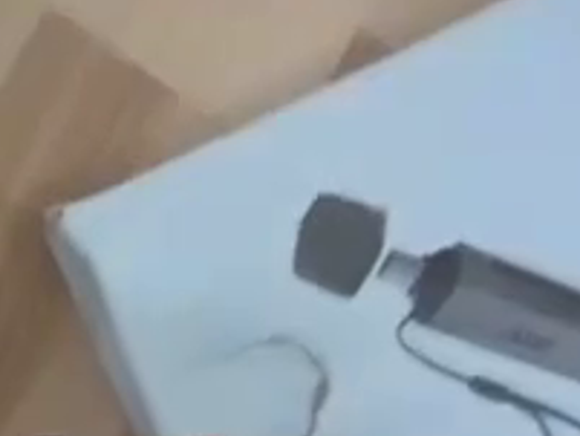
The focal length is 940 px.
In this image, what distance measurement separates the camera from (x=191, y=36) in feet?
0.493

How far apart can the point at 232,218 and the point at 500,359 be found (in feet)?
0.149

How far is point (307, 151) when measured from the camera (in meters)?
0.139

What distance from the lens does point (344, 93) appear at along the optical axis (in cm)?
14.4

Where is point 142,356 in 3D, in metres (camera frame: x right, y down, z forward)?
(-0.019, 0.018, 0.124)

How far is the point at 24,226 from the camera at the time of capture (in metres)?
0.136

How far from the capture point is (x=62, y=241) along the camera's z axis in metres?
0.131

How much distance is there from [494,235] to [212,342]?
46mm

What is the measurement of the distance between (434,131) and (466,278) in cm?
2.2

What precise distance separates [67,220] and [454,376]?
0.198ft

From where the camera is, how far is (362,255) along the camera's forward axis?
140mm

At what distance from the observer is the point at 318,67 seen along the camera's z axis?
0.158 m

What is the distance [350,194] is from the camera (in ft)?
0.461

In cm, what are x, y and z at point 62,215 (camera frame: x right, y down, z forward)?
(-3.1, -0.1, 12.6)

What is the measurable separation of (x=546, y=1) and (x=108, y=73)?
6.7 centimetres

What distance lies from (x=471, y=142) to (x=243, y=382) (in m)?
0.050

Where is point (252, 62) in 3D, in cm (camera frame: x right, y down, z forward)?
(-0.7, -2.4, 15.4)

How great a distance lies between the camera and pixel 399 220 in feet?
0.469
